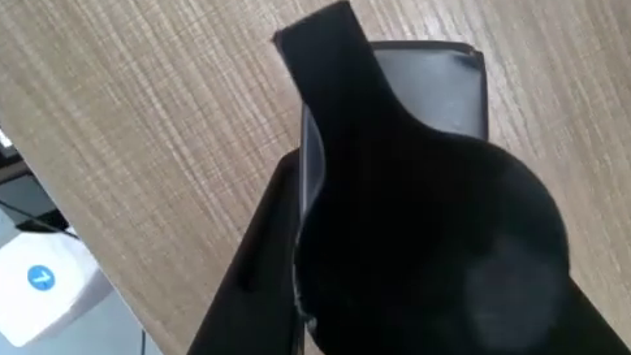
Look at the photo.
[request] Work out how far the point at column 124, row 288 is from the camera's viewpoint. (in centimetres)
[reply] 19.5 cm, roughly.
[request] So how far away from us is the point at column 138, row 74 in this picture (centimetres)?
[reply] It's 17.6 cm away.
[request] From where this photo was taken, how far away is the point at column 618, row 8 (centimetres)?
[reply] Depth: 15.7 cm.
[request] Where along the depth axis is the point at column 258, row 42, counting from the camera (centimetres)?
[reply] That's 17.0 cm.
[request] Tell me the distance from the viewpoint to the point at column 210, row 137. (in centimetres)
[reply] Roughly 17.8 cm.
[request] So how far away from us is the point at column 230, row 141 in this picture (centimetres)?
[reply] Estimated at 17.8 cm.
